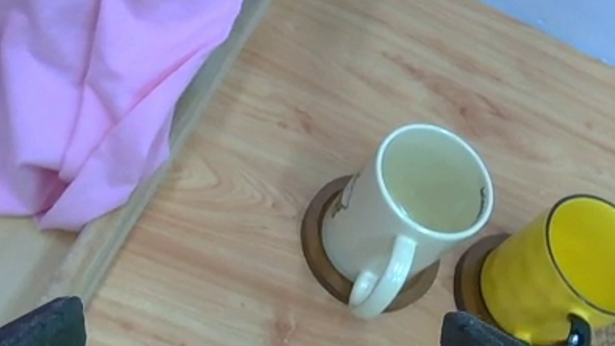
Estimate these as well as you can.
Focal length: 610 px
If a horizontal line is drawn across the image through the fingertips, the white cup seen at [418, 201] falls above it.
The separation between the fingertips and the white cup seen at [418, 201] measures 31.2 centimeters.
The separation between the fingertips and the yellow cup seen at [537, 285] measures 31.4 centimeters.
